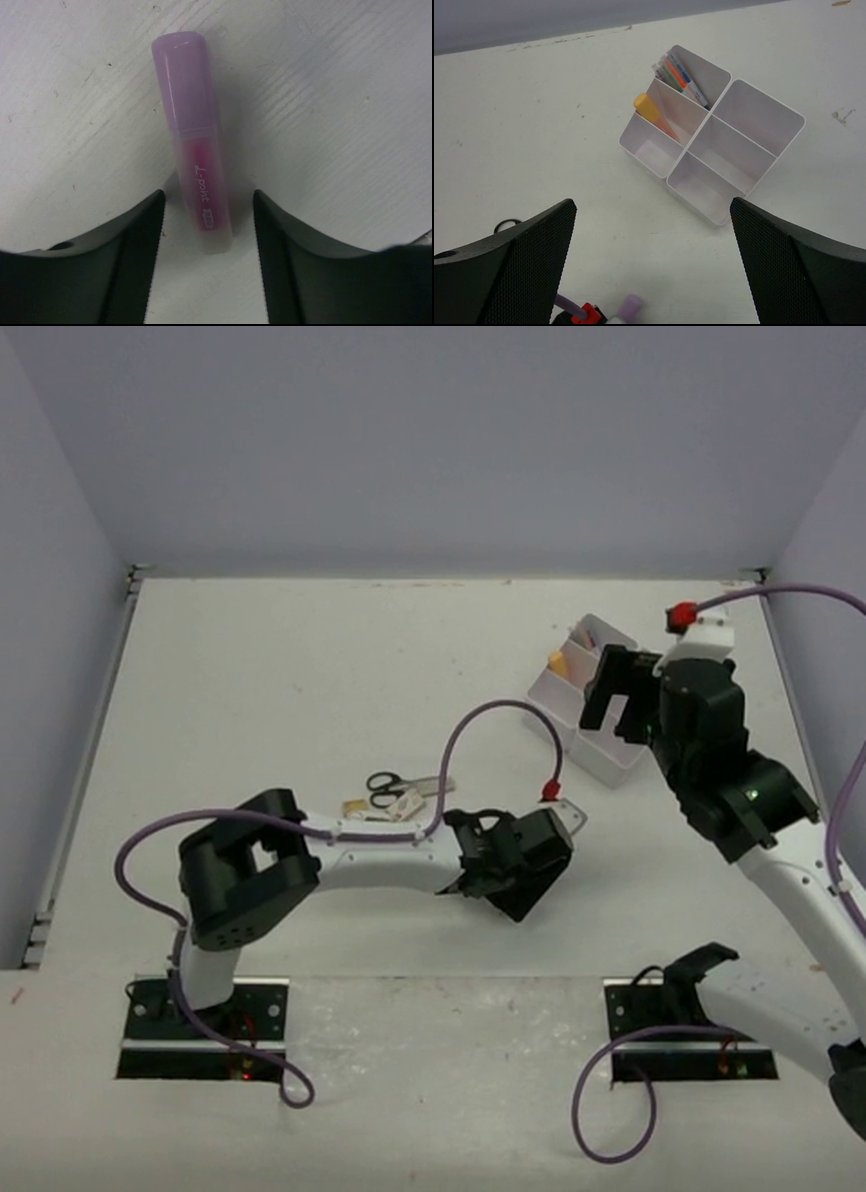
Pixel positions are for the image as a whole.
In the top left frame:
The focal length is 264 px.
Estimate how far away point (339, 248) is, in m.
0.070
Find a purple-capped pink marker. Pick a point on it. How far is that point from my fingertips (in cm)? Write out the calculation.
Where the fingertips would meet: at (205, 207), depth: about 14.8 cm
Purple-capped pink marker: at (196, 135), depth: about 12.7 cm
Ahead = object depth - fingertip depth = 12.7 - 14.8 = -2.1 cm
Right of the fingertips: about -0.3 cm
Down from the fingertips: about -3.8 cm
Distance = sqrt(ahead^2 + right^2 + down^2) = sqrt((-2.1)^2 + (-0.3)^2 + (-3.8)^2) = 4.4 cm
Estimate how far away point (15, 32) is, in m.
0.122
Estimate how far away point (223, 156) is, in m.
0.144
